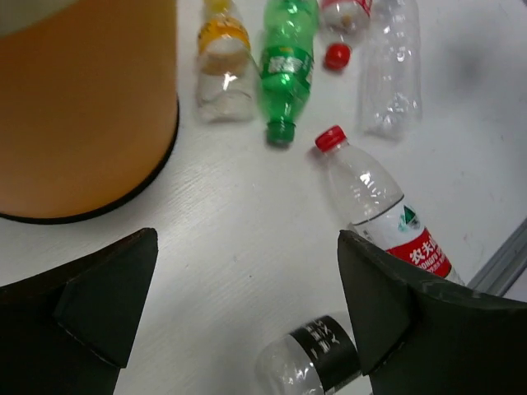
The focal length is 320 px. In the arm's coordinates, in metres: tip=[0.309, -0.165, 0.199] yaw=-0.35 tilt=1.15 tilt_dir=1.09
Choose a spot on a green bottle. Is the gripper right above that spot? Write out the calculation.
Green bottle: pixel (291, 20)
Going straight down, the gripper lands at: (203, 260)
Error right in the image ≈ 0.077 m
Error up in the image ≈ 0.252 m
Image right, in the arm's axes = (cos(yaw), sin(yaw)) = (cos(-0.35), sin(-0.35)) = (0.939, -0.343)
Image up, in the arm's axes = (-sin(yaw), cos(yaw)) = (0.343, 0.939)
Move = error right · image right + error up · image up = 0.077 · (0.939, -0.343) + 0.252 · (0.343, 0.939) = (0.159, 0.210) m
Target = tip + move = (0.309, -0.165) + (0.159, 0.210) = (0.468, 0.045) m
Distance to move = √(0.159² + 0.210²) = 0.263 m
Lined up (within 0.02 m)? 0.263 ≥ 0.02, so no
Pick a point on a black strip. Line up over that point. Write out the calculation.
Black strip: pixel (95, 213)
Going straight down, the gripper lands at: (203, 260)
Error right in the image ≈ -0.104 m
Error up in the image ≈ 0.042 m
Image right, in the arm's axes = (cos(yaw), sin(yaw)) = (cos(-0.35), sin(-0.35)) = (0.939, -0.343)
Image up, in the arm's axes = (-sin(yaw), cos(yaw)) = (0.343, 0.939)
Move = error right · image right + error up · image up = -0.104 · (0.939, -0.343) + 0.042 · (0.343, 0.939) = (-0.083, 0.075) m
Target = tip + move = (0.309, -0.165) + (-0.083, 0.075) = (0.226, -0.090) m
Distance to move = √((-0.083)² + 0.075²) = 0.112 m
Lined up already (within 0.02 m)? 0.112 ≥ 0.02, so no
